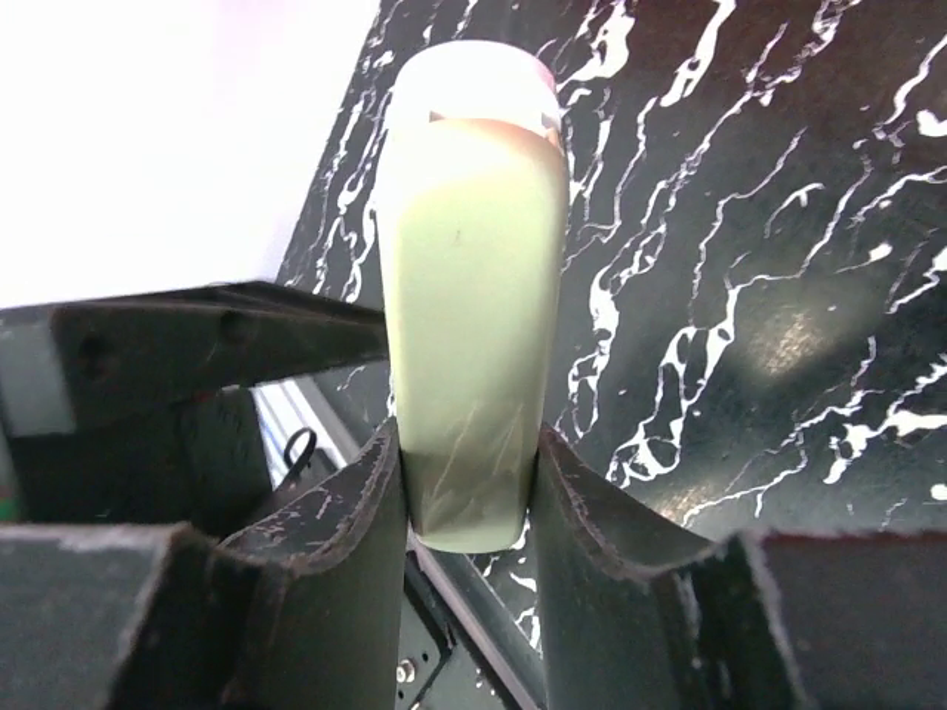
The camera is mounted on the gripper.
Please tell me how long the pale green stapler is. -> 105 mm
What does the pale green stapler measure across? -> 28 mm
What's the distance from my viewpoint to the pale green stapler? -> 91 mm
